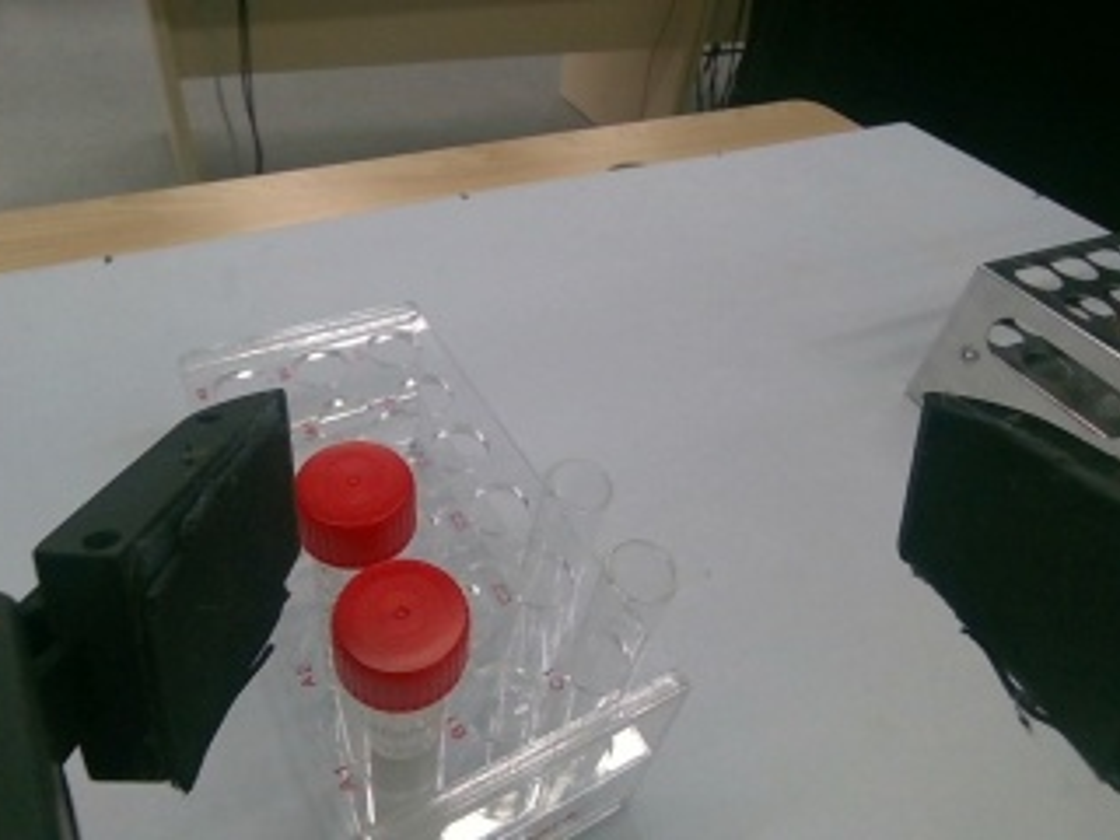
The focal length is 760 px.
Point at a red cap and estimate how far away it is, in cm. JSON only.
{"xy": [400, 617], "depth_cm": 11.3}
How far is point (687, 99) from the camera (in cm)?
179.6
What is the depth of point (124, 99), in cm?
206.6
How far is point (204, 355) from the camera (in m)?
0.23
